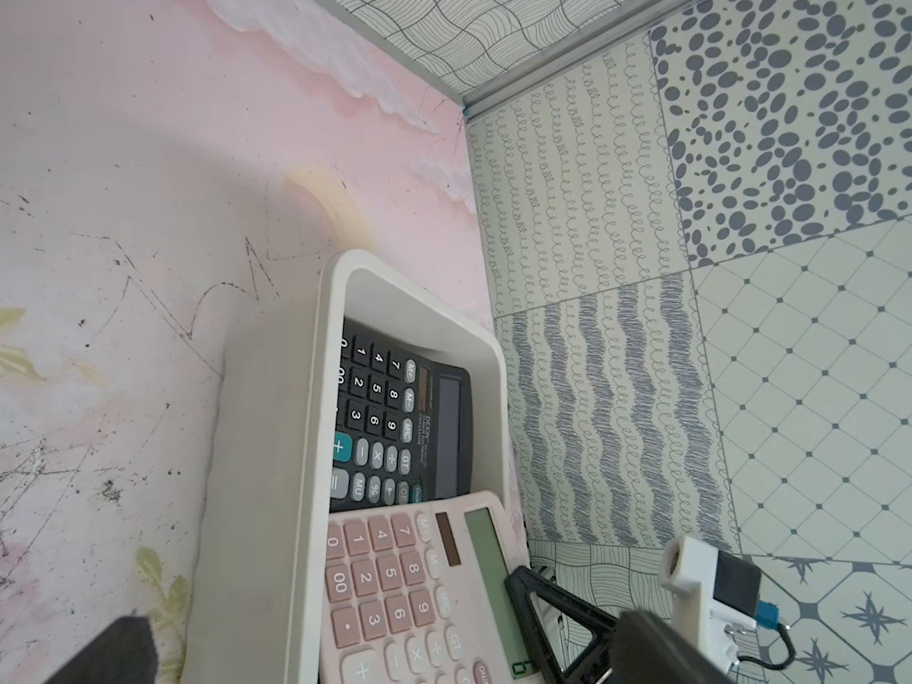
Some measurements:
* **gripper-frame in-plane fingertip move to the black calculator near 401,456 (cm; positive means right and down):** (1.2, 12.7)
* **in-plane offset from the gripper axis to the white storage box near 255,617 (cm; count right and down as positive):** (-7.0, 14.6)
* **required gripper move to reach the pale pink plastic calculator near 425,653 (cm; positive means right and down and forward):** (2.3, 17.5, 11.7)
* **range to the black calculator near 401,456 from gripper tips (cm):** 26.0
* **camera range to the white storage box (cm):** 26.5
